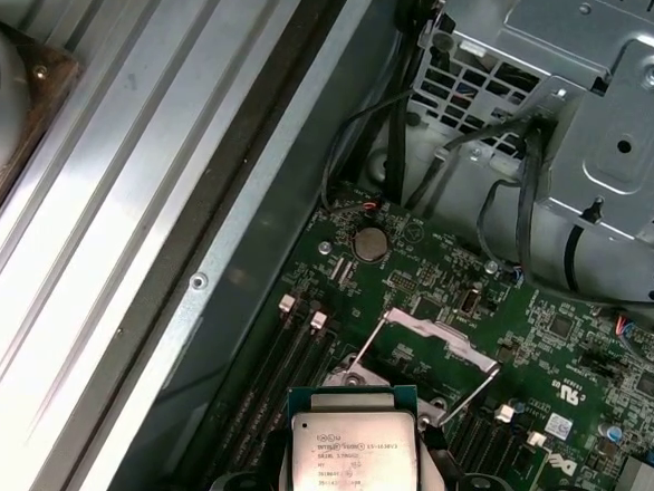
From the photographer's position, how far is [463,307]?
0.256 metres

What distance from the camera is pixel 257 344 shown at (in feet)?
0.861

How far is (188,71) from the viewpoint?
0.308 m

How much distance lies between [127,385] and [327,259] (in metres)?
0.166

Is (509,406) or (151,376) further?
(509,406)

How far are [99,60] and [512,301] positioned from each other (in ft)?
1.055

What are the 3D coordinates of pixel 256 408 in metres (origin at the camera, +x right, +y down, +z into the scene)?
(-0.042, 0.096, 0.256)

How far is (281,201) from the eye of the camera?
0.203 m

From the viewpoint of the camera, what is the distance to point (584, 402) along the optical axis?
254 millimetres

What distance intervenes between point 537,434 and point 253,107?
22.1 centimetres

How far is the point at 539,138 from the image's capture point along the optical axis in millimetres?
208

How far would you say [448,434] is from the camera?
253mm

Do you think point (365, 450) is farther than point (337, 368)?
No

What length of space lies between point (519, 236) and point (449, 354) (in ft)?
0.277

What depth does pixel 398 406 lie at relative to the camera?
0.513ft

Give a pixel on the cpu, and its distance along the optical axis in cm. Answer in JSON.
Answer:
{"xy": [354, 460], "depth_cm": 14.7}

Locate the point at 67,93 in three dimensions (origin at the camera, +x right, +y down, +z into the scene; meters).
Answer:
(-0.183, -0.107, 0.308)

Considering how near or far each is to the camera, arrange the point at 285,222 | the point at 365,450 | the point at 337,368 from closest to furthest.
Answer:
the point at 365,450
the point at 285,222
the point at 337,368
